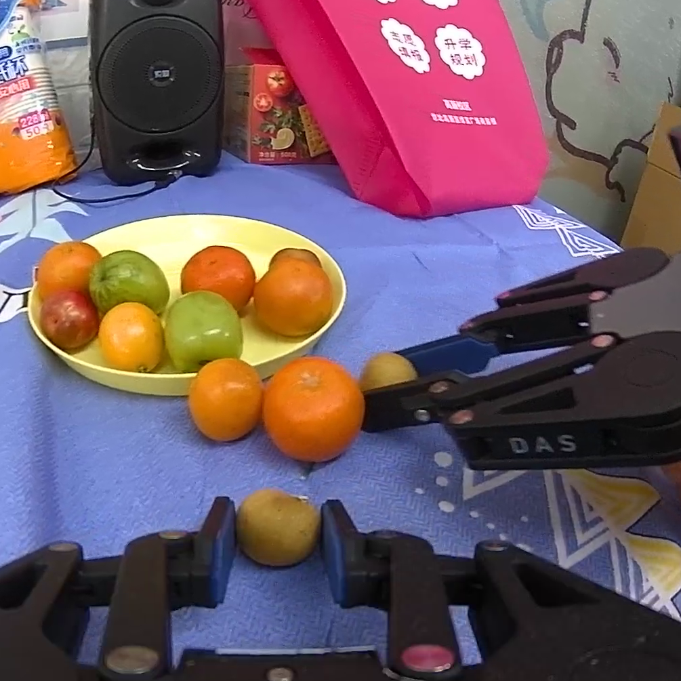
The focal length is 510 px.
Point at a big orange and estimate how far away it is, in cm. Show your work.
Location: (223, 271)
Edge pixels: (186, 262), (253, 287)
Apparent size = sqrt((253 - 186)^2 + (287 - 262)^2) = 72 px
Actual size ≈ 4.0 cm
Depth = focal length * actual size / apparent size = 510 * 4.0 / 72 = 28.3 cm
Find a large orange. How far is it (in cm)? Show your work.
Location: (313, 402)
Edge pixels: (313, 356), (313, 461)
Apparent size = 461 - 356 = 105 px
Actual size ≈ 4.1 cm
Depth = focal length * actual size / apparent size = 510 * 4.1 / 105 = 19.9 cm
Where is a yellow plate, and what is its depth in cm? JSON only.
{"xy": [166, 240], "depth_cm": 35.4}
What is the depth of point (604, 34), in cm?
68.6
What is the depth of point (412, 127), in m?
0.417
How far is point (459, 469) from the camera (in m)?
0.202
